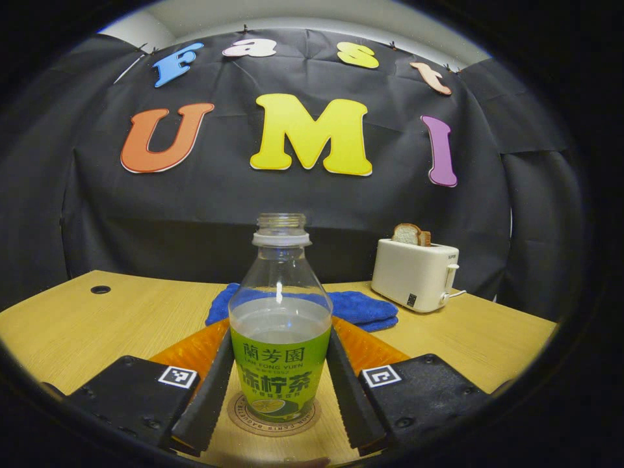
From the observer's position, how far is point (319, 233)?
527 millimetres

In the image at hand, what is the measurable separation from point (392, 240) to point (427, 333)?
0.919 feet

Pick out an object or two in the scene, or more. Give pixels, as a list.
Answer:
- round coaster (244, 416)
- clear water bottle (280, 325)

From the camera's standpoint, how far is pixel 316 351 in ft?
0.304

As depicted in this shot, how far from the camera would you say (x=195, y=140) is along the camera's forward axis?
0.449 metres

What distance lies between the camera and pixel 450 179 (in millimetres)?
591

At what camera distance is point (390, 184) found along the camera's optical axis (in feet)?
1.874

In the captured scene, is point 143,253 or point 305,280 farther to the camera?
point 143,253

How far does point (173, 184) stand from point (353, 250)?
52.0cm

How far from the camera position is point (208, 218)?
458 millimetres

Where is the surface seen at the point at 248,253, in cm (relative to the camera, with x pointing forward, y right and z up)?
(49.0, -15.5, -5.6)

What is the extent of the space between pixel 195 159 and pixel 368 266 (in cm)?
58.1

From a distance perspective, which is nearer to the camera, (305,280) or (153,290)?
(305,280)

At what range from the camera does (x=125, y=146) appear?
15.12 inches

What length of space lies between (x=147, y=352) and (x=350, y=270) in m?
0.516

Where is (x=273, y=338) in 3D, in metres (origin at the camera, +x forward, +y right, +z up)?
(0.083, -0.016, -0.054)

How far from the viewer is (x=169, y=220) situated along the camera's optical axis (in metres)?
0.433
